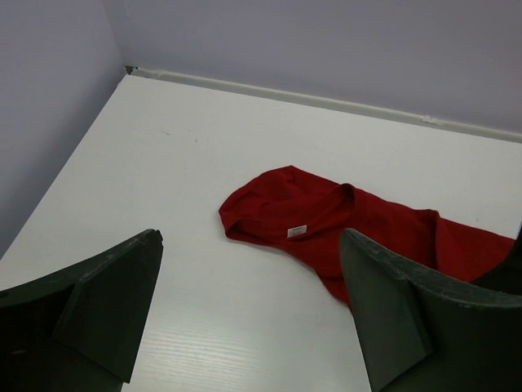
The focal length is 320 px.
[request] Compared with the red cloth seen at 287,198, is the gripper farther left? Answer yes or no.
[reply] Yes
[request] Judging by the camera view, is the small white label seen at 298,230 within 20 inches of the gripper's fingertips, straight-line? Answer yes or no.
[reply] Yes
